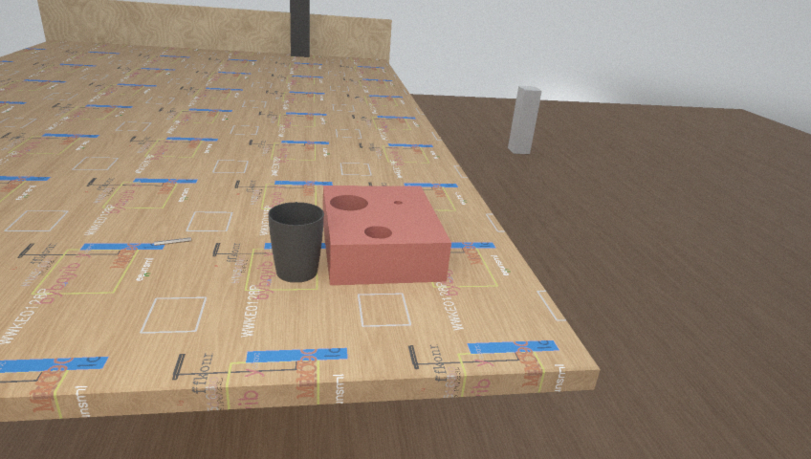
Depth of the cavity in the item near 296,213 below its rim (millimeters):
73
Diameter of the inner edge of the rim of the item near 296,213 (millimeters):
59
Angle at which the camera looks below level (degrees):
27
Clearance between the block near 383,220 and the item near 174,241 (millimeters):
167
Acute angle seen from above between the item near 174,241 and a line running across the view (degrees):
24
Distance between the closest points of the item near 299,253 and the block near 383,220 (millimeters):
7
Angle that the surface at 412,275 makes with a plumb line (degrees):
0
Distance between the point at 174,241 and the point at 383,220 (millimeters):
263
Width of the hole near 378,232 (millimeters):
33
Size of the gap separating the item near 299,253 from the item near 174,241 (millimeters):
127
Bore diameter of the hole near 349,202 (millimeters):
50
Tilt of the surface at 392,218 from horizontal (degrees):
0
